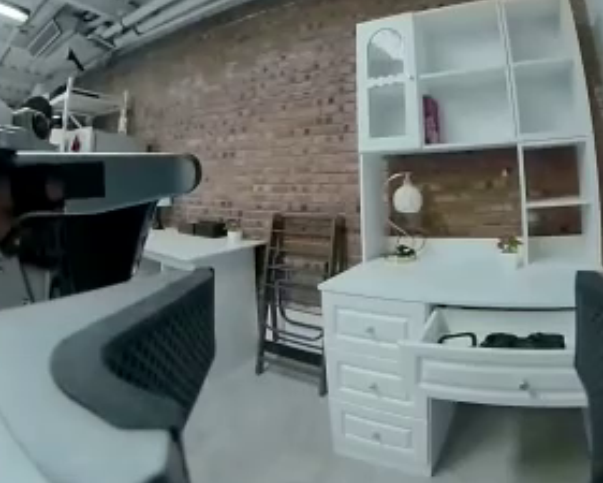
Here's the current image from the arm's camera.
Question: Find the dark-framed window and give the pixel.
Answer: I don't see the dark-framed window anywhere in the frame.

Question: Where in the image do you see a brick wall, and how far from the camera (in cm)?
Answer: <262, 129>, 221 cm

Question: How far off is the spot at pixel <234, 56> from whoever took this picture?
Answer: 229 cm

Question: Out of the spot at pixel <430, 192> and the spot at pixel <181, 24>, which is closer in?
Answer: the spot at pixel <430, 192>

